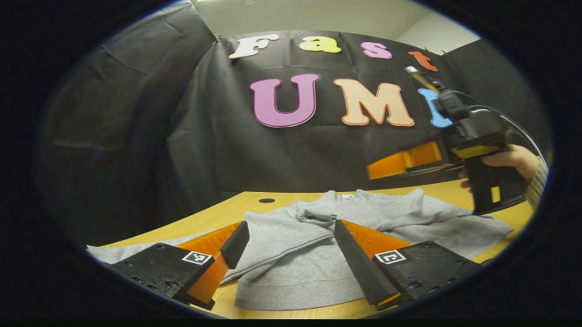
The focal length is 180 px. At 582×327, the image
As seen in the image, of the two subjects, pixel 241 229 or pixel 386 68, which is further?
pixel 386 68

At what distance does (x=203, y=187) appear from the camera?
67.6 cm

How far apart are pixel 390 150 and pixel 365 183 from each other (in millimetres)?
191

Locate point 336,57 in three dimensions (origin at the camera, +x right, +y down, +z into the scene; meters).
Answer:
(0.219, -0.588, 0.667)

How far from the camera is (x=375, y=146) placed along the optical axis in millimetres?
643

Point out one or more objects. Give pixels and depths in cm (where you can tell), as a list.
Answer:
- wooden table (251, 206): 48.5 cm
- black wall cloth (218, 139): 68.3 cm
- knit sleeve cuff (537, 190)
- grey garment (294, 262): 17.6 cm

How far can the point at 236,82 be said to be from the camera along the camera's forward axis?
0.683m

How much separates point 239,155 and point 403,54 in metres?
1.051

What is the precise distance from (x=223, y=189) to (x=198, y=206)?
6.36 inches

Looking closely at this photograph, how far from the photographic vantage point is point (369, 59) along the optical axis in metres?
0.656

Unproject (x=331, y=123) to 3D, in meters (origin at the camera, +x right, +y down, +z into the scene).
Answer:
(0.163, -0.182, 0.652)

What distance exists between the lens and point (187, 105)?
675mm

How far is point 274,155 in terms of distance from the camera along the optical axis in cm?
66.8

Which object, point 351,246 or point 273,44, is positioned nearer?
point 351,246

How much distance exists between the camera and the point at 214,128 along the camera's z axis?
0.686 meters

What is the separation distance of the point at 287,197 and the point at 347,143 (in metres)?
0.334

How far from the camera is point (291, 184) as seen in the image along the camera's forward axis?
0.664 metres

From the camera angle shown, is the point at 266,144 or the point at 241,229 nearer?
the point at 241,229
